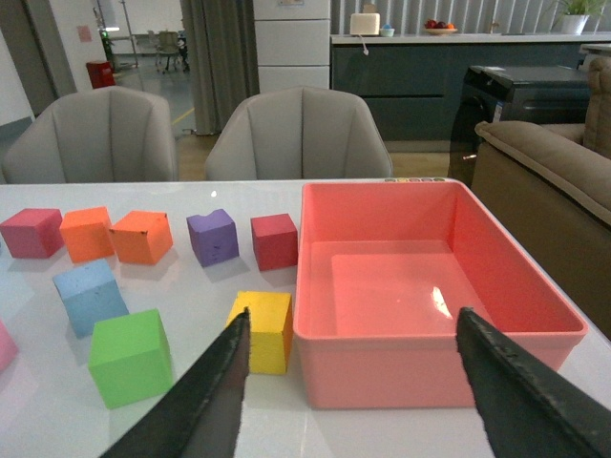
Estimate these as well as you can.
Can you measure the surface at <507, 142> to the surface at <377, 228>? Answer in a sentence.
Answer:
I'd say 1099 mm.
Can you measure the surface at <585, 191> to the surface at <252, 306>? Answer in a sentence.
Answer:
I'd say 1053 mm.
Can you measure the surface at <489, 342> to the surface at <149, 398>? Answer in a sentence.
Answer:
I'd say 385 mm.
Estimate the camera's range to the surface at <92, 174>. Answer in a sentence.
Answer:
The surface at <92, 174> sits about 1106 mm away.
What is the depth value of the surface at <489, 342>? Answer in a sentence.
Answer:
It's 82 mm away.
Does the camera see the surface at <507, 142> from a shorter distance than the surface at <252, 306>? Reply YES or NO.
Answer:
NO.
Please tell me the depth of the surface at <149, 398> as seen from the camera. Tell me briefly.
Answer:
Approximately 380 mm.
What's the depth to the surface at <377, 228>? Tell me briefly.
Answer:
Somewhere near 615 mm.
